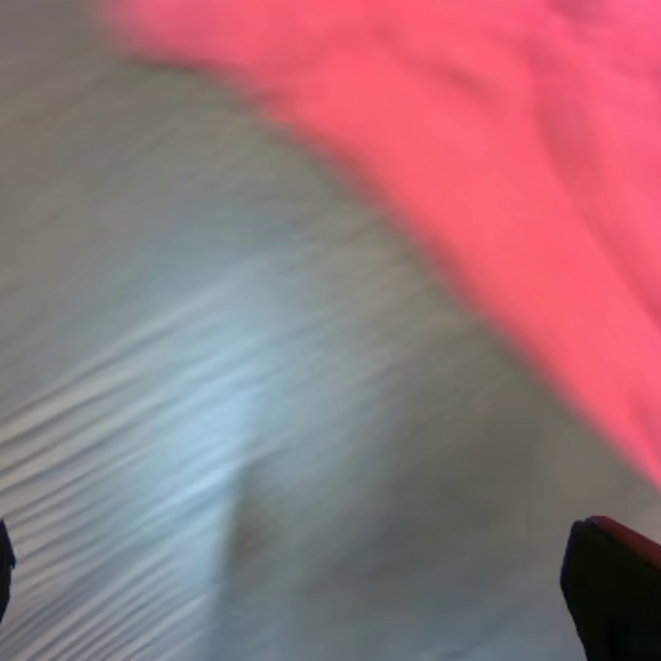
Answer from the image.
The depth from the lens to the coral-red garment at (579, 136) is 0.254m.
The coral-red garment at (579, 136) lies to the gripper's right.
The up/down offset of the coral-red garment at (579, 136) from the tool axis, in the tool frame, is 0.040m up.
